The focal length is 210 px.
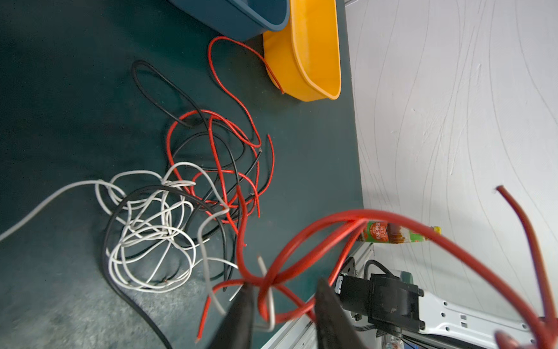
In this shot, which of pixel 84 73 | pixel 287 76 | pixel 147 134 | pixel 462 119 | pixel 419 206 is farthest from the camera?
pixel 419 206

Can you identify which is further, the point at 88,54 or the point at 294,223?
the point at 294,223

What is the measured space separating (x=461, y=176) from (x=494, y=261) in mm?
210

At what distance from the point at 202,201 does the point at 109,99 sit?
0.368 ft

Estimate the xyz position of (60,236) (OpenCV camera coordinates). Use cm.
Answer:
(-14.5, 3.9, 14.7)

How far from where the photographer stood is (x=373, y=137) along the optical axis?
27.06 inches

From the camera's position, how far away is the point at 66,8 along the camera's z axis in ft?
0.504

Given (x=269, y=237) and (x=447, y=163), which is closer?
(x=269, y=237)

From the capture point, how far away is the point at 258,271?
0.954 ft

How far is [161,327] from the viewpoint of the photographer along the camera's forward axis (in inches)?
7.60

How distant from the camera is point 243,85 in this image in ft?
0.951

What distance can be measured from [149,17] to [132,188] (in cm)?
14.8

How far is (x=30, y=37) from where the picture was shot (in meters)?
0.140

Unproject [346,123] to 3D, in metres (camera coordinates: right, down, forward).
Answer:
(0.192, -0.134, 0.599)

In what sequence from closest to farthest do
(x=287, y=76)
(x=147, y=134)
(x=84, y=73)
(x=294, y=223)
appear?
1. (x=84, y=73)
2. (x=147, y=134)
3. (x=287, y=76)
4. (x=294, y=223)

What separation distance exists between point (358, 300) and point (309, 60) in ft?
1.492

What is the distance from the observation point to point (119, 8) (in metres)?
0.180

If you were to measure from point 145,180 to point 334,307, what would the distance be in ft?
0.591

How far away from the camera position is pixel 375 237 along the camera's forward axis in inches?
21.69

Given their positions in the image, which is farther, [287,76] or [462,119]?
[462,119]

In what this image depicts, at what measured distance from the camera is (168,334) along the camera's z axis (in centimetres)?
19.7

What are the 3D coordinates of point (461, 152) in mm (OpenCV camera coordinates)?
(484, -56, 556)

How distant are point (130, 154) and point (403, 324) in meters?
0.453
